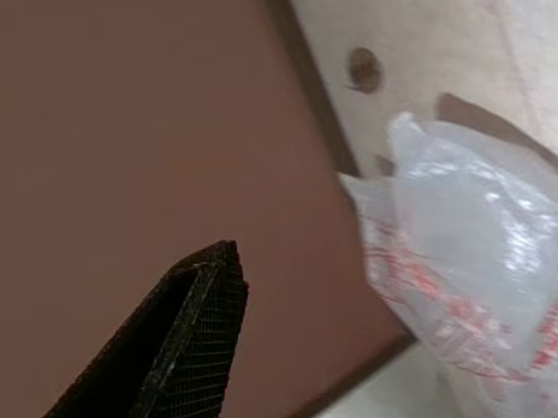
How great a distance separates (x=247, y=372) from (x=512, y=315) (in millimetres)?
320

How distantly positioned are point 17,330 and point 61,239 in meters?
0.099

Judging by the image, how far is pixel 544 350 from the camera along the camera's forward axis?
0.845m

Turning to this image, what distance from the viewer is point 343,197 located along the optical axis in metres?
1.064

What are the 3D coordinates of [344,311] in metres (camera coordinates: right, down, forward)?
(0.086, 0.135, 1.031)

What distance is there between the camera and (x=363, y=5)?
99.0 centimetres

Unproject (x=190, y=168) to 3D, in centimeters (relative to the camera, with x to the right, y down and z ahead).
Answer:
(-9.4, -4.4, 94.2)

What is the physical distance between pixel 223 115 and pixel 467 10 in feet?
1.029

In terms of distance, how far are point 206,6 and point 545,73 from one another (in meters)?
0.411

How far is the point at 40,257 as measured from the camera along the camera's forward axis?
32.68 inches

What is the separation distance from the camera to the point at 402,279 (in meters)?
0.916

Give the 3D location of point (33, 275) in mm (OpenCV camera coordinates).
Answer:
(-229, 67, 822)

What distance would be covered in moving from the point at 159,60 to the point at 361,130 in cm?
27.3

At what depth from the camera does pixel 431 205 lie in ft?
2.801

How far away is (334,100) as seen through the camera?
1.080m

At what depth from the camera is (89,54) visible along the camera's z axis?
0.893 m

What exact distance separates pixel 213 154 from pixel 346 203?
20.0 cm

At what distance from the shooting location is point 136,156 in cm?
90.5
